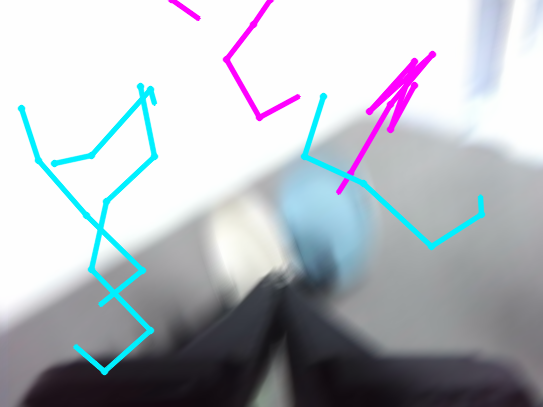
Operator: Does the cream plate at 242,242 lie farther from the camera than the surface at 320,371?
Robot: Yes
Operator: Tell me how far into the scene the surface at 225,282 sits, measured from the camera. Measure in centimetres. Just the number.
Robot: 63.0
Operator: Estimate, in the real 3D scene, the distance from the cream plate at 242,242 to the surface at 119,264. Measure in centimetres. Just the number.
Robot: 34.4
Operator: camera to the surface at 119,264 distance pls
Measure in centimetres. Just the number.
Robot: 80.3
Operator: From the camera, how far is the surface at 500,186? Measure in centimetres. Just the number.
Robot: 79.8
